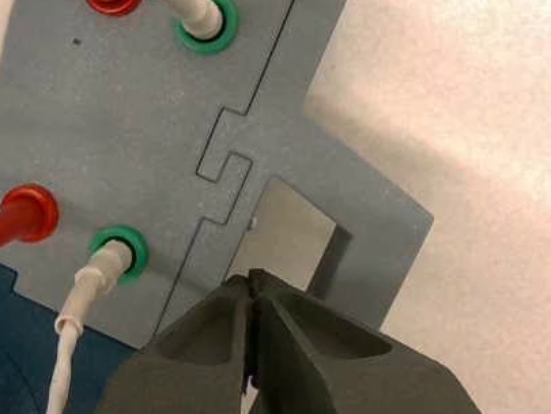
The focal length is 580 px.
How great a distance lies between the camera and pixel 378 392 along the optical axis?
0.081 m

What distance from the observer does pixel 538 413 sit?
236 millimetres

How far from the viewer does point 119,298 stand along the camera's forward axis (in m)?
0.137

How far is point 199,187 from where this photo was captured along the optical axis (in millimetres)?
131

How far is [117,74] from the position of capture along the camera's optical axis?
126 millimetres

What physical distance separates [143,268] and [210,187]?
26 millimetres

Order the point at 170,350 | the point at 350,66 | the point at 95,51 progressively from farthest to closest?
the point at 350,66
the point at 95,51
the point at 170,350

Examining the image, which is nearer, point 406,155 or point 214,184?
point 214,184

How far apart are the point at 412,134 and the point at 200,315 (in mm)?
133

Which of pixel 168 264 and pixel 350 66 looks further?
pixel 350 66

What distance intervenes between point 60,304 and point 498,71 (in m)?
0.165

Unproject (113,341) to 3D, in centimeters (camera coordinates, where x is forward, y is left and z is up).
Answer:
(13.9, 4.0, -3.3)

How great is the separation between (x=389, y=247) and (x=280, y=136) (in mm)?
35

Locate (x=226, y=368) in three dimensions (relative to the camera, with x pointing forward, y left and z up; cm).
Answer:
(8.6, 0.8, -2.4)

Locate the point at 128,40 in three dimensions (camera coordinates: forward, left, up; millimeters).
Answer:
(125, 33, 37)

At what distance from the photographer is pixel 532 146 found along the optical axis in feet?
0.706

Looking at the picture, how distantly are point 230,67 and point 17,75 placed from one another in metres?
0.050

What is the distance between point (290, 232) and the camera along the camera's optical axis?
0.218 metres

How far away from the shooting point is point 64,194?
0.132 meters

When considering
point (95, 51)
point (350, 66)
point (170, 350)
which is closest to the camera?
point (170, 350)

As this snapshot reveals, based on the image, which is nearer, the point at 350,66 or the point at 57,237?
the point at 57,237

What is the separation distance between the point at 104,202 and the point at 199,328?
48 millimetres

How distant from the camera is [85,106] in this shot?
12.8cm
